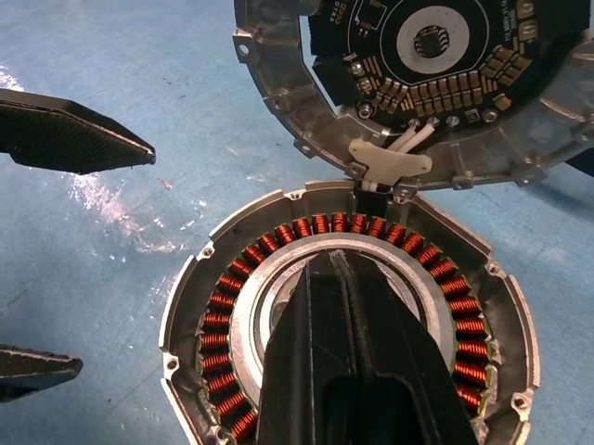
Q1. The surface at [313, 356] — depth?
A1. Roughly 0.061 metres.

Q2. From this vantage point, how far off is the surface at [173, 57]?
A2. Looks like 0.247 metres.

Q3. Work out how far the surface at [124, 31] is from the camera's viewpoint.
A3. It's 0.277 metres away.

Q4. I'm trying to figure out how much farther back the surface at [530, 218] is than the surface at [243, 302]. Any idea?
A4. My estimate is 0.047 metres.

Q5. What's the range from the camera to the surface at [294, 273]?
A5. 0.110 metres or so.

